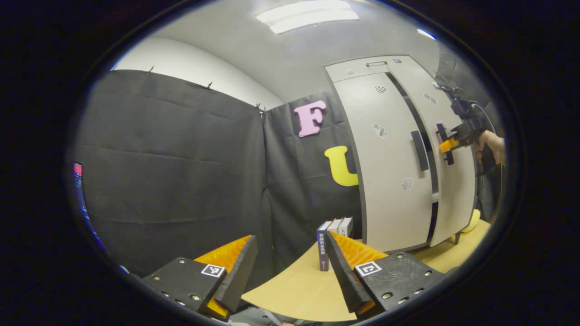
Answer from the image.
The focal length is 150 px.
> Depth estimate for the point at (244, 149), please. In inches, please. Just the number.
47.9
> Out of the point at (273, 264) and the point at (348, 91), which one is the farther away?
point at (273, 264)
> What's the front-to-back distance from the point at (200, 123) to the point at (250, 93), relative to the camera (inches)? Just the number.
48.9
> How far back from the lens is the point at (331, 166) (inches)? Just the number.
46.2
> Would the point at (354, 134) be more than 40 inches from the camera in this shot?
nope
